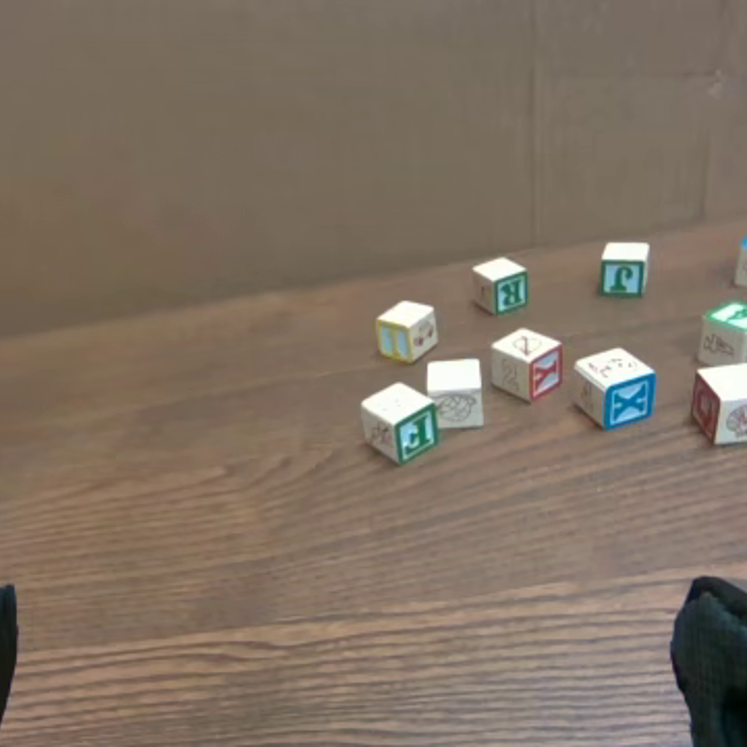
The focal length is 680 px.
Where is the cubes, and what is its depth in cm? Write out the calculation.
Location: (613, 389)
Endpoints: (613, 349), (618, 425)
Apparent size = sqrt((618 - 613)^2 + (425 - 349)^2) = 76 px
True size: about 4.4 cm
Depth = focal length * true size / apparent size = 680 * 4.4 / 76 = 39.4 cm
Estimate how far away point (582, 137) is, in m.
0.563
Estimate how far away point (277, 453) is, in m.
0.412
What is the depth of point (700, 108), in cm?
55.1
